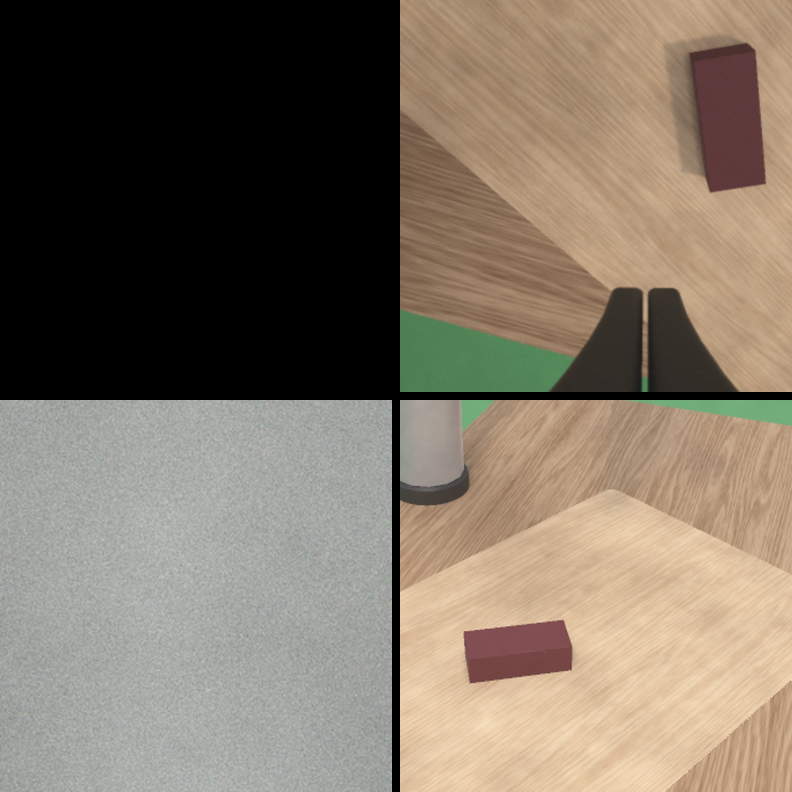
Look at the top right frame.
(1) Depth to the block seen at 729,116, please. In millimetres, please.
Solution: 322 millimetres
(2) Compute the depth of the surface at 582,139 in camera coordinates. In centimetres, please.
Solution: 36.4 centimetres
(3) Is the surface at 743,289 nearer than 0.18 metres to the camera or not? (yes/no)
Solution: no
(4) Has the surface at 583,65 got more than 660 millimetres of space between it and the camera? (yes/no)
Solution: no
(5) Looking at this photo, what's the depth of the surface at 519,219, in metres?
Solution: 0.394 metres
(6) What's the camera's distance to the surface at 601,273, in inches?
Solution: 16.1 inches
